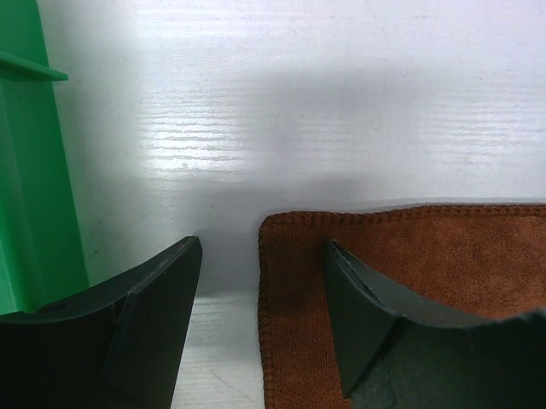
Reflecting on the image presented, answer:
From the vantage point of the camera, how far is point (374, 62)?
5.48 inches

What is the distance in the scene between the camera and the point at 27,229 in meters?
0.10

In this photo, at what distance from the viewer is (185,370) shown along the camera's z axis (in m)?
0.17

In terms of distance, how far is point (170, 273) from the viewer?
10.9 cm

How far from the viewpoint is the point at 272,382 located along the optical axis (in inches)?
6.53

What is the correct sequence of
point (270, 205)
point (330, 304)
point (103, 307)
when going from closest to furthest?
point (103, 307) < point (330, 304) < point (270, 205)

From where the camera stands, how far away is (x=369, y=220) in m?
0.15

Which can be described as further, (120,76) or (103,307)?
(120,76)

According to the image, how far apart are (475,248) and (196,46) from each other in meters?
0.15

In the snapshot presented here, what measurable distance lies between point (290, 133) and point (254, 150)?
0.02 m

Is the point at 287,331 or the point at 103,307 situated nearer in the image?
the point at 103,307

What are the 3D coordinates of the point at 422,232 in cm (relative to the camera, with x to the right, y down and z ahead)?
(6.9, 1.1, 15.3)

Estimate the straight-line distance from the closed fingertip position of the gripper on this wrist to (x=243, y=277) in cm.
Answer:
1.8

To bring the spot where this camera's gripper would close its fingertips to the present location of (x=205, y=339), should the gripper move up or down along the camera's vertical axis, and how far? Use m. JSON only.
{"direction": "down", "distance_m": 0.047}

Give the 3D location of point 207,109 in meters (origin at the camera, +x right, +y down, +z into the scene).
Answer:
(-0.027, -0.042, 0.141)

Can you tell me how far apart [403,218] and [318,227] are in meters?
0.04

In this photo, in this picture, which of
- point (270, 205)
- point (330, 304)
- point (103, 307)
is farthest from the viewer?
point (270, 205)

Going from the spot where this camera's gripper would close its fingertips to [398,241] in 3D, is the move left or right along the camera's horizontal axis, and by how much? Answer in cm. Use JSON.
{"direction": "right", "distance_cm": 6.4}

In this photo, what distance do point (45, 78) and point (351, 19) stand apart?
4.76 inches

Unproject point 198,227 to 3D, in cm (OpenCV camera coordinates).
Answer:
(-3.3, 0.8, 15.1)

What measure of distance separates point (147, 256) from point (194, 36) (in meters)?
0.10

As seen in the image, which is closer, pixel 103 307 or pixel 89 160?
pixel 103 307

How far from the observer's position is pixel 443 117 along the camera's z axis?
0.474 feet

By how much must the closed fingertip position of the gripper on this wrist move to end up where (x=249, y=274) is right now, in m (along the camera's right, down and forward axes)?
(-0.005, 0.014, 0.007)

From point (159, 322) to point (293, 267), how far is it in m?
0.07

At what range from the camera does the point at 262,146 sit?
0.14 m

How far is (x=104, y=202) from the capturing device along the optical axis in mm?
147
